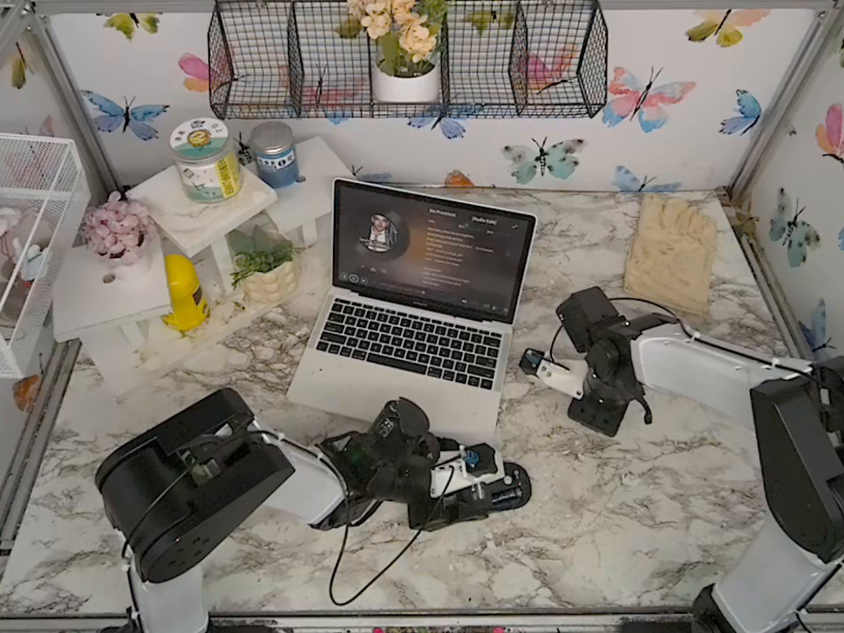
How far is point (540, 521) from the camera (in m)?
0.857
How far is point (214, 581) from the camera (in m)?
0.812
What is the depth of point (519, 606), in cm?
79.9
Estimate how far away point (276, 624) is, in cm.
78.2
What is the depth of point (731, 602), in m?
0.639
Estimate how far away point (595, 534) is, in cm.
84.7
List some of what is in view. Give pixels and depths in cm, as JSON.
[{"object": "white pot with flowers", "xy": [404, 23], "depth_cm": 82.6}, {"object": "white stepped display stand", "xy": [89, 300], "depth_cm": 99.8}, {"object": "small succulent in pot", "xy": [266, 274], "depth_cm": 98.9}, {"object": "green lidded jar", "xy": [211, 159], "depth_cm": 84.5}, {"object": "small blue jar", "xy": [273, 141], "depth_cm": 98.5}, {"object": "pink flower bouquet pot", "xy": [118, 228], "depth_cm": 82.6}]
